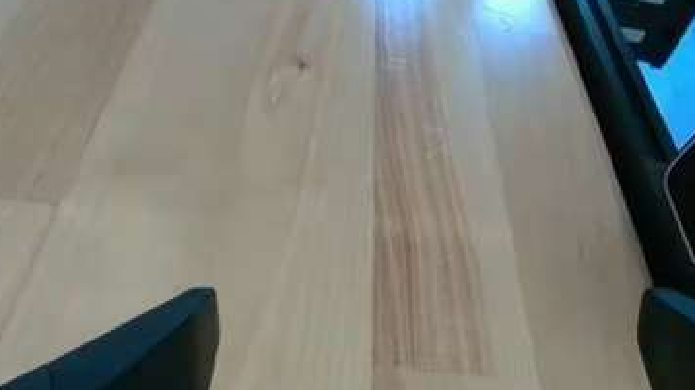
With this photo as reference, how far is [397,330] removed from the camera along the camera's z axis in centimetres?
17.5

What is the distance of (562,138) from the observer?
0.24 meters

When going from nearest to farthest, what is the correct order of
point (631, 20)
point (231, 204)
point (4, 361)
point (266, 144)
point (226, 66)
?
point (4, 361)
point (231, 204)
point (266, 144)
point (226, 66)
point (631, 20)

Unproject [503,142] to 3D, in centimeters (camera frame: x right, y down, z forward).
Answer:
(6.0, -2.0, 23.8)

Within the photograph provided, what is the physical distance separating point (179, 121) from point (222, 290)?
7.1 cm

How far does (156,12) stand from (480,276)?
0.17m

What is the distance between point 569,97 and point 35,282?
21.2cm

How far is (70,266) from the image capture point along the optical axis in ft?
0.57

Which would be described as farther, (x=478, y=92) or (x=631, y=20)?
(x=631, y=20)

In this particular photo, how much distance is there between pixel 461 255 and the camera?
0.647 ft

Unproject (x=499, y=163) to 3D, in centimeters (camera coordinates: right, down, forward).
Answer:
(5.6, -1.1, 22.9)

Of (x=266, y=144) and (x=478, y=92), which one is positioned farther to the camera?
(x=478, y=92)

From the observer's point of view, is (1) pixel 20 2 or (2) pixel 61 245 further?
(1) pixel 20 2

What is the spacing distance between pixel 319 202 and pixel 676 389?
128mm

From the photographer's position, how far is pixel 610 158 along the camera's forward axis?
248mm

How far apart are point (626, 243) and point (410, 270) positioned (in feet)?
0.26

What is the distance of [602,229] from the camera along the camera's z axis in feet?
0.70

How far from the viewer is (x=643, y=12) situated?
58.3cm

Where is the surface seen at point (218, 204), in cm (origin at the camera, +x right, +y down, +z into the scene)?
(-4.0, 0.3, 19.6)

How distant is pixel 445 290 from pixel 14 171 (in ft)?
0.44

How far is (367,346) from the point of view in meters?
0.17

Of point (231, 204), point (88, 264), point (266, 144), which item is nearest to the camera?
point (88, 264)

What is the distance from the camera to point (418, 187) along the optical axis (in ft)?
0.70
